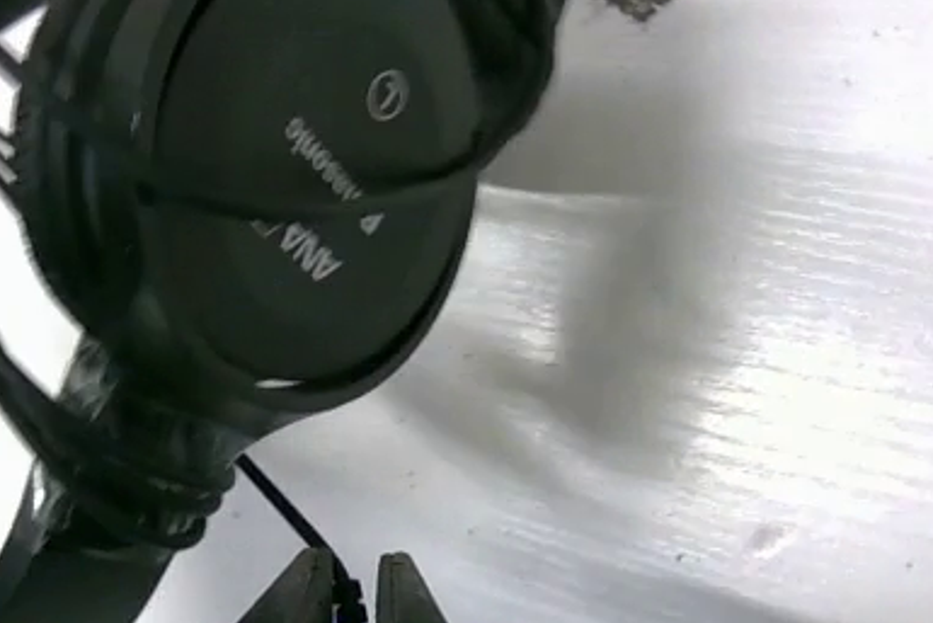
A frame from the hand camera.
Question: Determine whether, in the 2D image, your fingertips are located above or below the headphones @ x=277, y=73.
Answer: below

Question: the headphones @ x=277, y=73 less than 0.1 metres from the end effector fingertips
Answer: yes

